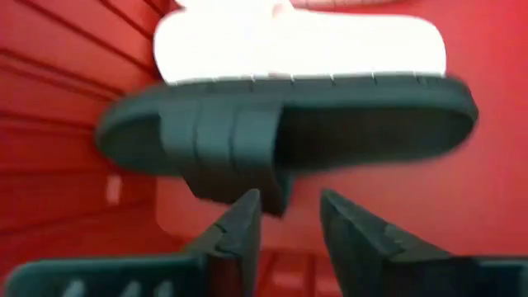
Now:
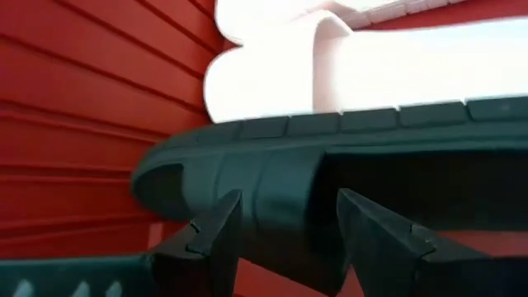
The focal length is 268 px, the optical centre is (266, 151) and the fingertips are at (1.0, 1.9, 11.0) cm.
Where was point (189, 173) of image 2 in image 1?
[167, 122]
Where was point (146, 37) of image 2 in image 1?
out of view
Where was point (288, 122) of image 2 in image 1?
[252, 84]
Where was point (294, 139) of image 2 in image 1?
[259, 93]
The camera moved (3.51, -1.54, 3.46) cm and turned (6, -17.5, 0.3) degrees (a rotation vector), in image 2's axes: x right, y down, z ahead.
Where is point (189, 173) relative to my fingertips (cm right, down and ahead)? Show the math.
Same point in image 1: (167, 122)
Lens distortion: small
With the camera's turn undone = (167, 122) rotated by (-6, 17.5, -0.3) degrees = (253, 152)
Disparity in x = 253 - 189 = 64 px
Pixels from centre = 253 - 266 = -13 px
Depth = (focal length * move right - pixels from centre * move ahead) / disparity = (268 * 3.51 - (-13) * 3.46) / 64 = (940.68 - (-44.98)) / 64 = 985.66 / 64 = 15.4 cm
Right of the camera = (x - centre x) * depth / focal length = (189 - 266) * 15.4 / 268 = -4.4 cm
Down from the camera = (y - centre y) * depth / focal length = (173 - 151) * 15.4 / 268 = 1.3 cm
From the fingertips = (right, down, depth) - fingertips = (-4.4, 1.3, 15.4) - (1.0, 1.9, 11.0) = (-5.4, -0.6, 4.4) cm
Between the fingers? no
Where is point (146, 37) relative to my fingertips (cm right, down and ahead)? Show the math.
Same point in image 1: out of view, so can't triangulate
Depth ≈ 20.6 cm
Right of the camera ≈ -9.3 cm
Down from the camera ≈ -8.9 cm
From the fingertips = (right, down, depth) - fingertips = (-9.3, -8.9, 20.6) - (1.0, 1.9, 11.0) = (-10.3, -10.8, 9.6) cm
Between the fingers? no
